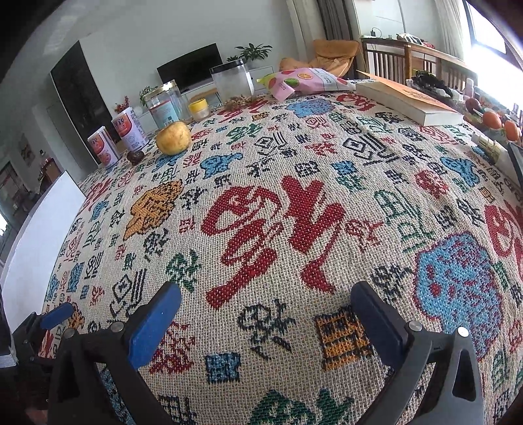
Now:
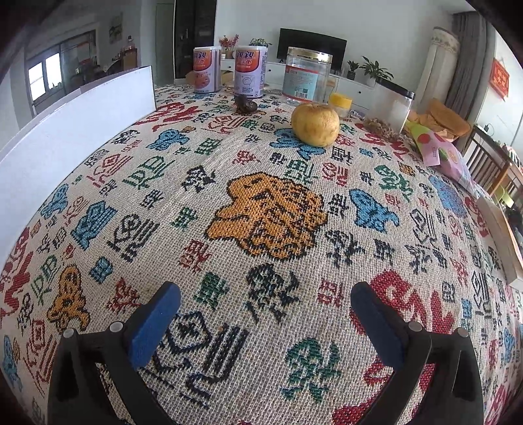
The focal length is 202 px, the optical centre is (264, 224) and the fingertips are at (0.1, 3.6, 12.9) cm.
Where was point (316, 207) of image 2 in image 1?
[177, 187]
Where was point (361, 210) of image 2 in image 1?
[209, 168]
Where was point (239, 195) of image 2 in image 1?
[136, 211]
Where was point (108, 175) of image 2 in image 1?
[74, 250]
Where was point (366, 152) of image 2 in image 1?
[222, 128]
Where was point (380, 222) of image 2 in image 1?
[224, 166]
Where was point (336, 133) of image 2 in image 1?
[186, 134]
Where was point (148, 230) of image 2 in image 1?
[100, 257]
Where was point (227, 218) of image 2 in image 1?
[131, 225]
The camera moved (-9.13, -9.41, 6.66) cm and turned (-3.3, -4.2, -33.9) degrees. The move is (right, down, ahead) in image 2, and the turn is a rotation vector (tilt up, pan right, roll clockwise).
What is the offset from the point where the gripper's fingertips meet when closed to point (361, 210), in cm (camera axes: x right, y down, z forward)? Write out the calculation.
In image 1: (209, 168)
Lens distortion: too large to triangulate
Depth ≈ 17.8 cm
Right of the camera ≈ 9.4 cm
Down from the camera ≈ -1.4 cm
From the fingertips = (right, down, depth) - fingertips = (9.4, -1.4, 17.8) - (0.1, 3.6, 12.9) = (9.3, -5.0, 4.9) cm
Would the fingertips close on that exact spot? no
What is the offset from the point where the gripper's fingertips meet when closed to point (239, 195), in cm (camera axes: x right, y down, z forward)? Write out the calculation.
In image 1: (136, 211)
Lens distortion: too large to triangulate
Depth ≈ 17.2 cm
Right of the camera = (x - centre x) * depth / focal length = (239 - 264) * 17.2 / 202 = -2.1 cm
Down from the camera = (y - centre y) * depth / focal length = (195 - 224) * 17.2 / 202 = -2.5 cm
From the fingertips = (right, down, depth) - fingertips = (-2.1, -2.5, 17.2) - (0.1, 3.6, 12.9) = (-2.2, -6.1, 4.3) cm
Would the fingertips close on that exact spot? no
